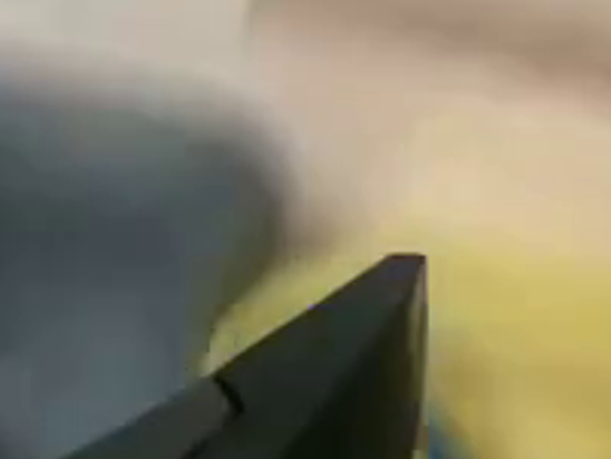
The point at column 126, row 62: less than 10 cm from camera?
Nope
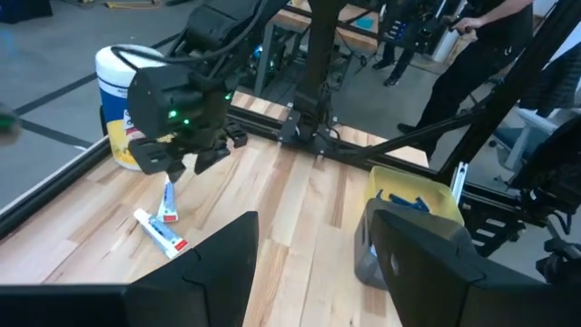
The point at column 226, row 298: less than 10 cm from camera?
Yep
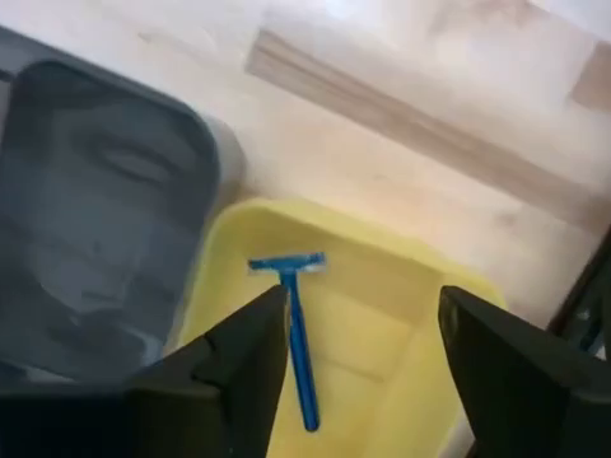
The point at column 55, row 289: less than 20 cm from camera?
Nope
